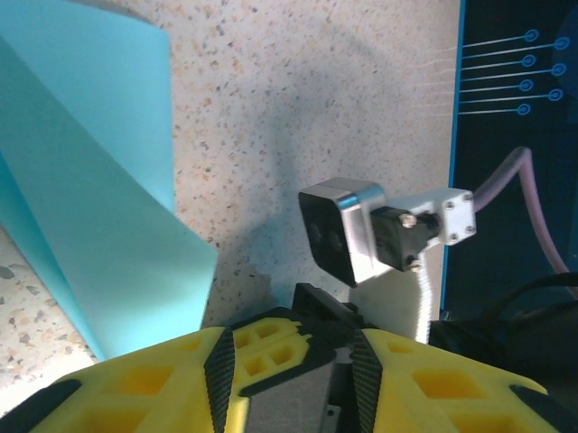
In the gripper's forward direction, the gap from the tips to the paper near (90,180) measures 4.0 cm.
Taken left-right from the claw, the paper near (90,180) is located 6.8 cm left.
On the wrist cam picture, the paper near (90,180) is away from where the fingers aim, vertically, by 3.1 cm up.
